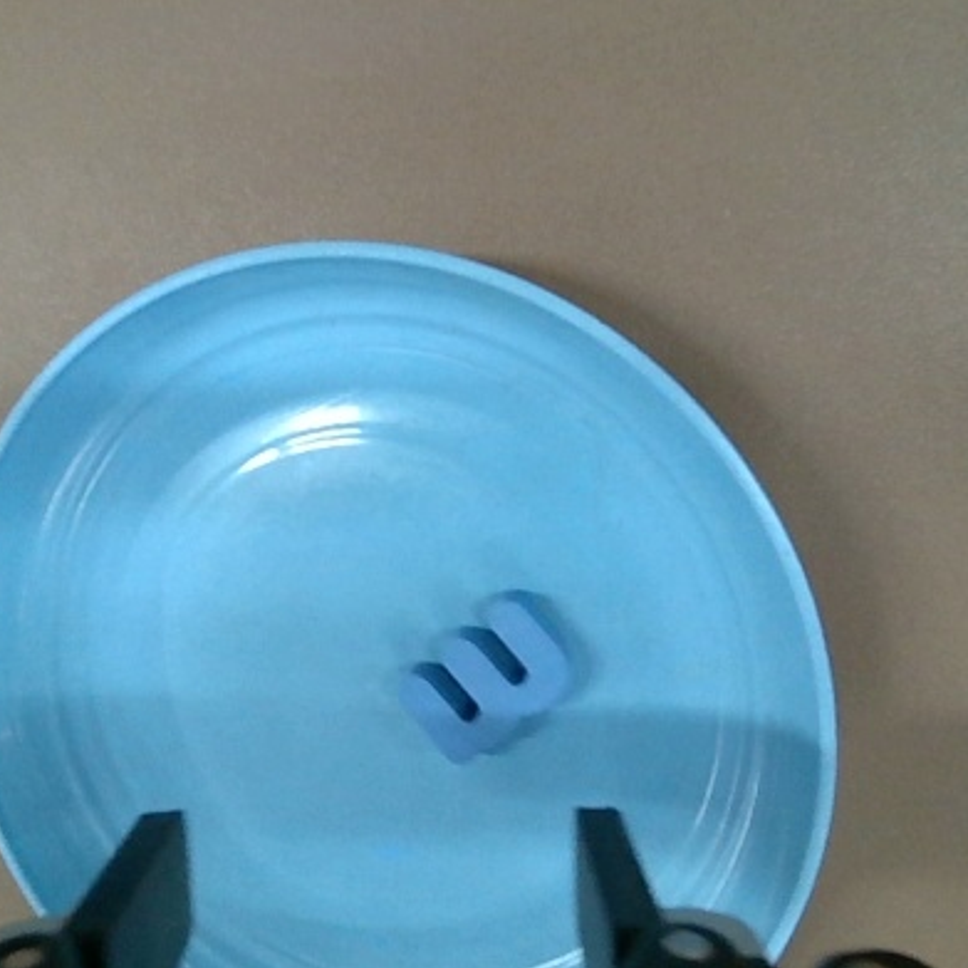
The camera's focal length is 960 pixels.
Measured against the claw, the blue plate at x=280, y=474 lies left.
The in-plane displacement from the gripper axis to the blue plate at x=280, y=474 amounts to 3 cm left and 6 cm up.
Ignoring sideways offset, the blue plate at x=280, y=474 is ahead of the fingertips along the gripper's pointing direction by 6 cm.
